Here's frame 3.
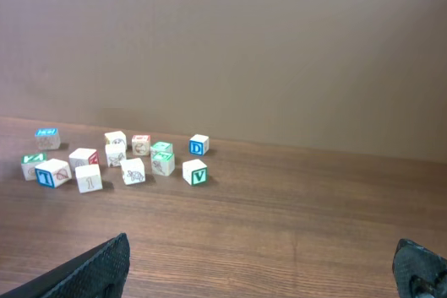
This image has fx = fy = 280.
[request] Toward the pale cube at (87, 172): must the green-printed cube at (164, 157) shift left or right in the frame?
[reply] left
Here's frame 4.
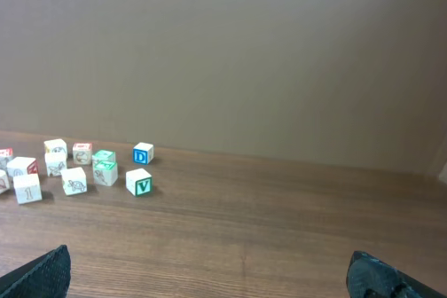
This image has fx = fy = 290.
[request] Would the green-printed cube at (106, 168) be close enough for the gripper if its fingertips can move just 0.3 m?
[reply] no
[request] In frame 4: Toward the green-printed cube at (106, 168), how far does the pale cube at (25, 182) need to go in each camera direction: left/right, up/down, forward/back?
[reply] right by 0.09 m / up by 0.02 m / forward by 0.05 m
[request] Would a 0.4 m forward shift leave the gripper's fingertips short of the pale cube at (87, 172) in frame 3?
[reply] no
